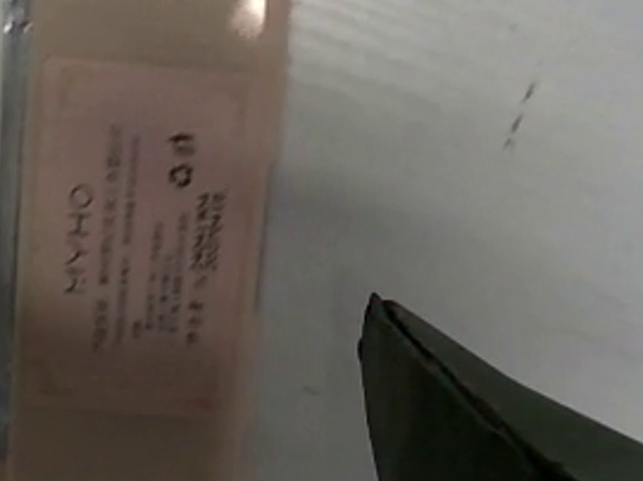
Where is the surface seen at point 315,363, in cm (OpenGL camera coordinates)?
(-0.2, -2.2, -17.4)

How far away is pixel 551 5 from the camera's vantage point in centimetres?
16.5

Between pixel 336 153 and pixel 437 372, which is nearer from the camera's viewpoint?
pixel 437 372

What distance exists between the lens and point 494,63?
0.166m

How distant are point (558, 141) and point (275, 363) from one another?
6.4 centimetres

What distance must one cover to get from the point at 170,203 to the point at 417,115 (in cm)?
4.6

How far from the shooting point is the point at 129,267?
15.4cm

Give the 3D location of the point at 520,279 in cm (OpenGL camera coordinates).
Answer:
(3.5, -0.7, -17.7)

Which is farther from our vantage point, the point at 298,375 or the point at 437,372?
the point at 298,375

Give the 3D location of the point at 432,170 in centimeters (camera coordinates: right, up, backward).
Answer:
(1.9, 1.2, -16.9)

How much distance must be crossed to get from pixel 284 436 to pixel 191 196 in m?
0.052

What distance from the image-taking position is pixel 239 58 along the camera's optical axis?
0.150m

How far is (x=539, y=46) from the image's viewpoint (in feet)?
0.547

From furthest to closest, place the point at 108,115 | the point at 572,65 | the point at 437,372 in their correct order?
1. the point at 572,65
2. the point at 108,115
3. the point at 437,372

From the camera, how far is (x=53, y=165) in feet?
0.486

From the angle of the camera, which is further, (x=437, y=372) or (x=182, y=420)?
(x=182, y=420)

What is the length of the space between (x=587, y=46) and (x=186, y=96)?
0.230 ft

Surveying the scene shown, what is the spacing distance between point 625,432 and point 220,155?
9.6cm

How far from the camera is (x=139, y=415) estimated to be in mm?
161

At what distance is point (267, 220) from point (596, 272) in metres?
0.061

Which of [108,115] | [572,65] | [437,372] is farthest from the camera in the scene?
[572,65]

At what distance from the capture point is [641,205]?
0.581 feet

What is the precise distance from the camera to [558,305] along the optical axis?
179mm
